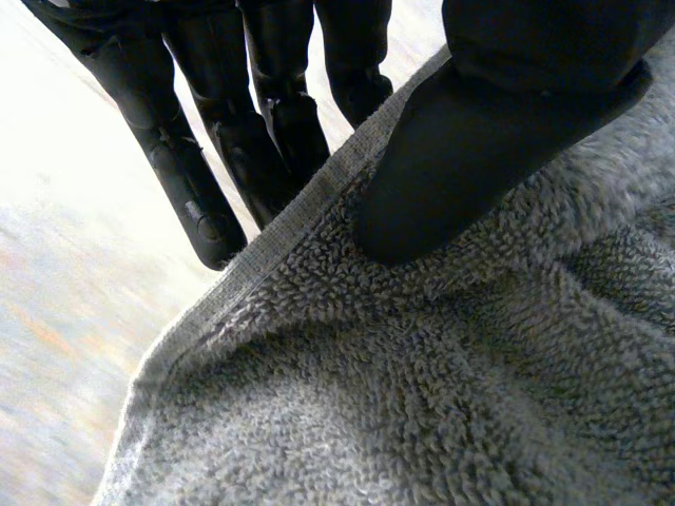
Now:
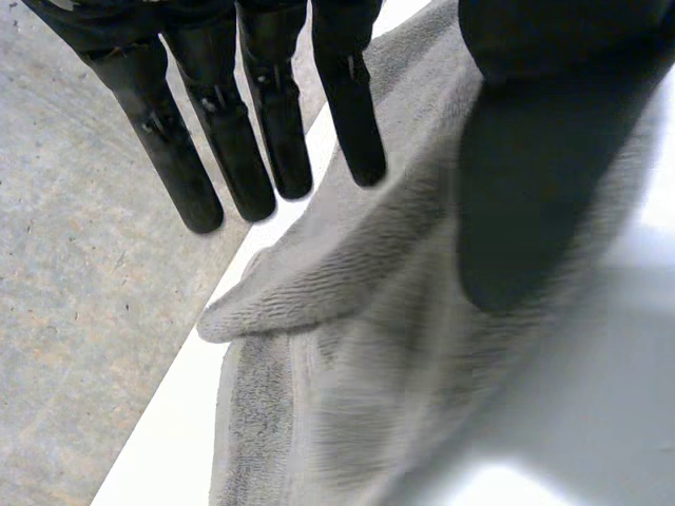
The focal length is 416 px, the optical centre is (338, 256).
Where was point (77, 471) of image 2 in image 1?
out of view
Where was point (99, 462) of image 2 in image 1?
out of view
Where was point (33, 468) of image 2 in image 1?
out of view
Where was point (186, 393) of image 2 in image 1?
out of view
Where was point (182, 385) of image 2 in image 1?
out of view
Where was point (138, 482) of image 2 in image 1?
out of view
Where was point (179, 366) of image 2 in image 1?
out of view
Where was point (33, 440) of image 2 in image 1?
out of view
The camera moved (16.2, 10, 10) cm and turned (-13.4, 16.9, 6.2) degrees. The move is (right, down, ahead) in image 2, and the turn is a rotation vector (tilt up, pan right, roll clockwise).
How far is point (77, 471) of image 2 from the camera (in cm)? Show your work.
In image 1: out of view, so can't triangulate
Depth by eye ≈ 58.6 cm
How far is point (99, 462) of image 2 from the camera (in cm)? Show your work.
In image 1: out of view, so can't triangulate
Depth by eye ≈ 59.7 cm
